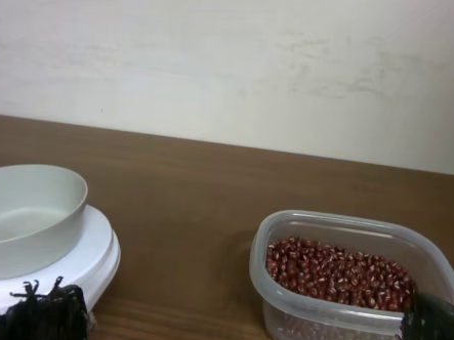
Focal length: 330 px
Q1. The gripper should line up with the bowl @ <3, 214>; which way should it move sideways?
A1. Left

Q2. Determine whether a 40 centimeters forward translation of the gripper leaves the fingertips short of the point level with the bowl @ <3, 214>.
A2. No

